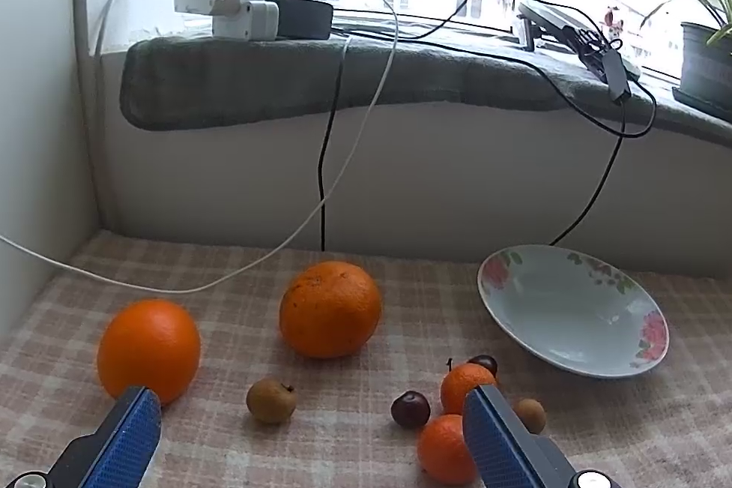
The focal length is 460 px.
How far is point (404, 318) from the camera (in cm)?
37.6
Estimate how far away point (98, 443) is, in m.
0.083
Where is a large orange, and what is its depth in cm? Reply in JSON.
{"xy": [147, 349], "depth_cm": 26.0}
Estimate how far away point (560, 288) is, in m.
0.403
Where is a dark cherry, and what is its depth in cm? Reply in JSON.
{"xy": [411, 410], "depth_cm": 27.4}
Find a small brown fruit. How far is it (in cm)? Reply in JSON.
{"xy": [272, 400], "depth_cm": 27.4}
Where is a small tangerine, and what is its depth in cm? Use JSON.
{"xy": [442, 446], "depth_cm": 23.2}
